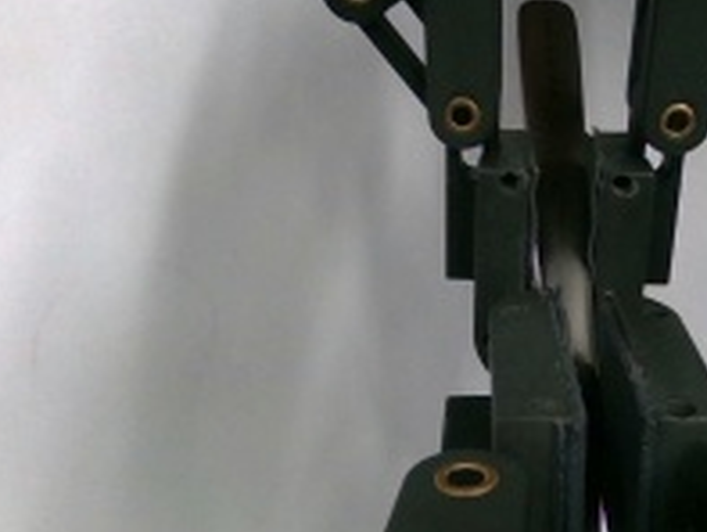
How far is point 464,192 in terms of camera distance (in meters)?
0.122

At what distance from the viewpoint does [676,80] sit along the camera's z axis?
0.345 ft

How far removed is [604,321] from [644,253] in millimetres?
27

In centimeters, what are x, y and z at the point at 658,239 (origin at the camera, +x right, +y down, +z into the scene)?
(4.7, -0.4, 11.5)

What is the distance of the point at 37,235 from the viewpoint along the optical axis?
7.93 inches

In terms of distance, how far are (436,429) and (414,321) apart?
0.026 metres

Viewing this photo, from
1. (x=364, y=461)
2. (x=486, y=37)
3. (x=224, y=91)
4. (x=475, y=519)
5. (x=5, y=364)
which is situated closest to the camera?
(x=475, y=519)

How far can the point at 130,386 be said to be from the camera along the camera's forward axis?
0.179 metres

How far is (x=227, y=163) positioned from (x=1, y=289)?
0.058 meters

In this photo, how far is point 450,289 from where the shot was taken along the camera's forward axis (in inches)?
7.12

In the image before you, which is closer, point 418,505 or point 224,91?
point 418,505

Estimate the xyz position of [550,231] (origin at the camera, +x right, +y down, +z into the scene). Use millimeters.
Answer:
(30, -5, 114)

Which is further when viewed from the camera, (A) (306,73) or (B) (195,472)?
(A) (306,73)

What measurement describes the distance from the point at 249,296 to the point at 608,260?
0.094 meters

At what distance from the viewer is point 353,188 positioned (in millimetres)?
197

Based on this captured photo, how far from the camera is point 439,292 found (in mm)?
181

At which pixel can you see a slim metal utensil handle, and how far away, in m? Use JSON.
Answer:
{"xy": [550, 62], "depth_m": 0.137}

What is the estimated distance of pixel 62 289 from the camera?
0.194 m
